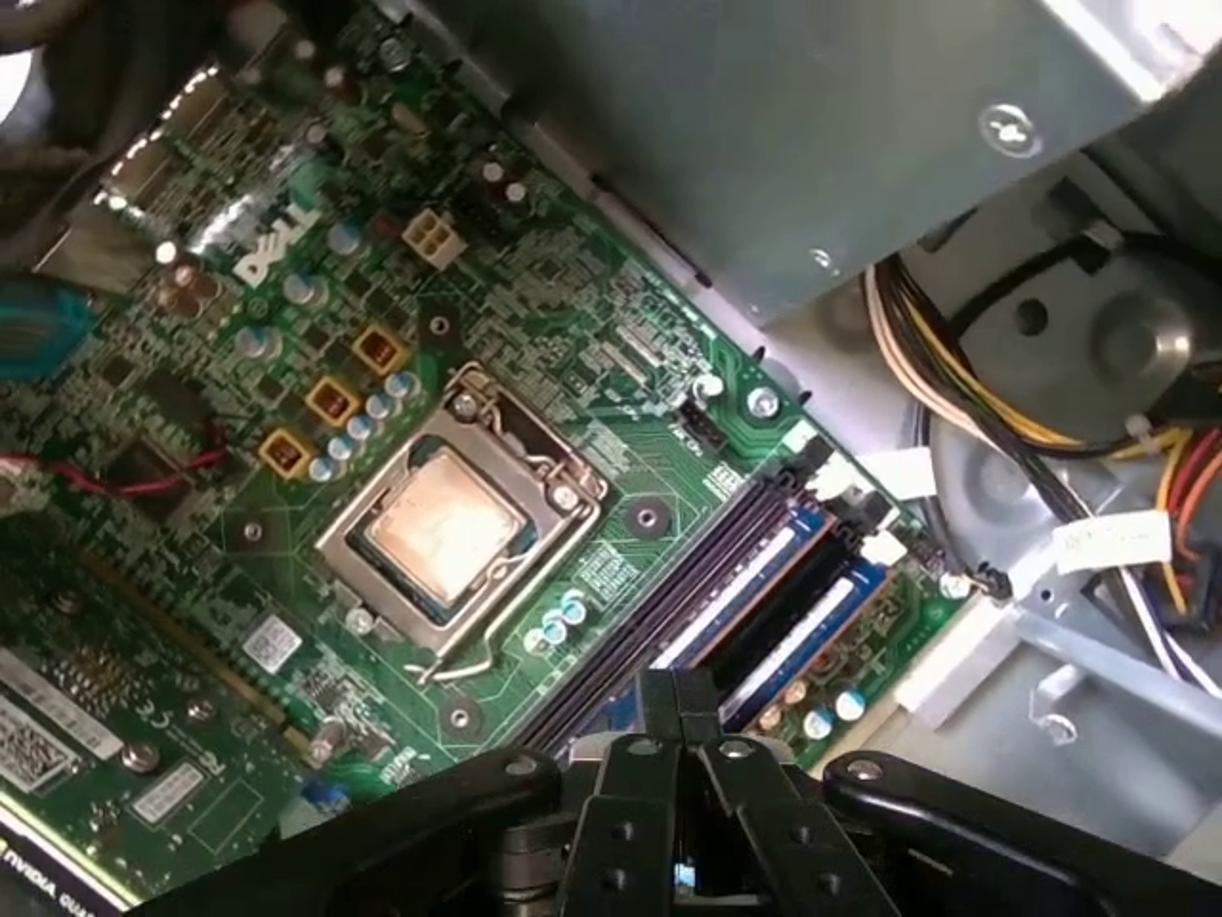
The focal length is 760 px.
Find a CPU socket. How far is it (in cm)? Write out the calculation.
Location: (485, 497)
Edges: (379, 614), (545, 427)
Size in pixels = √((545 − 379)² + (614 − 427)²) = 250 px
Actual size ≈ 6.6 cm
Distance from the camera = focal length × actual size / size in pixels = 760 × 6.6 / 250 = 20.1 cm
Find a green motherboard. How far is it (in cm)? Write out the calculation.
Location: (379, 304)
Edges: (99, 297), (524, 722)
Size in pixels = √((524 − 99)² + (722 − 297)²) = 601 px
Actual size ≈ 16.0 cm
Distance from the camera = focal length × actual size / size in pixels = 760 × 16.0 / 601 = 20.2 cm
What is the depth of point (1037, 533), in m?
0.214
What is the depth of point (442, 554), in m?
0.197
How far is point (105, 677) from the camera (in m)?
0.167
